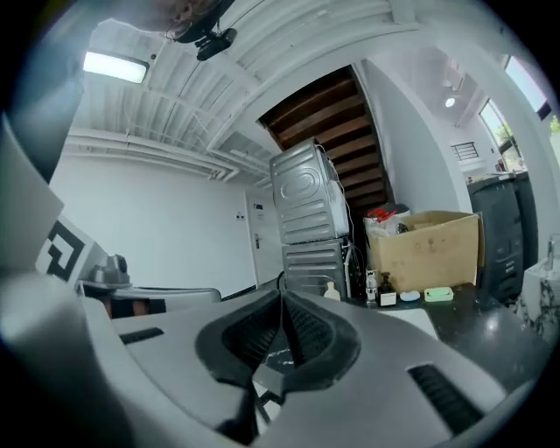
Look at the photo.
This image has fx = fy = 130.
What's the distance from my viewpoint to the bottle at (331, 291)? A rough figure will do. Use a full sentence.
The bottle at (331, 291) lies at roughly 0.6m from the camera.
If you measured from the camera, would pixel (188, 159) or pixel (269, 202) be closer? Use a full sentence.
In this photo, of pixel (188, 159) and pixel (269, 202), the one closer to the camera is pixel (188, 159).
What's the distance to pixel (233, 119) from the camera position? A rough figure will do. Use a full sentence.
In camera coordinates, pixel (233, 119) has a depth of 1.2m.
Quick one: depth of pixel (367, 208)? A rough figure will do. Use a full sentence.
The estimated depth of pixel (367, 208) from the camera is 2.2m.
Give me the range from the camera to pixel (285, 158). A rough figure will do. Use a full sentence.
From where the picture was taken, pixel (285, 158) is about 1.1m away.
